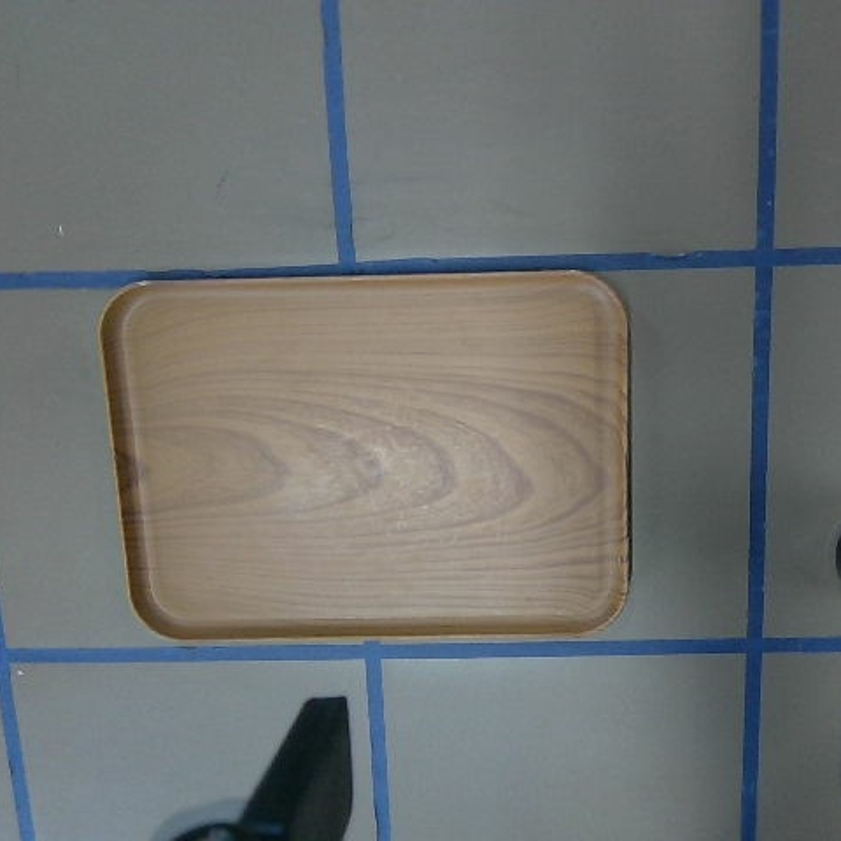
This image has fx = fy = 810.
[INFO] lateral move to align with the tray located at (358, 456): Left: 0.119 m.
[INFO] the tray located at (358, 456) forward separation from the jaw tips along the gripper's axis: 0.338 m.
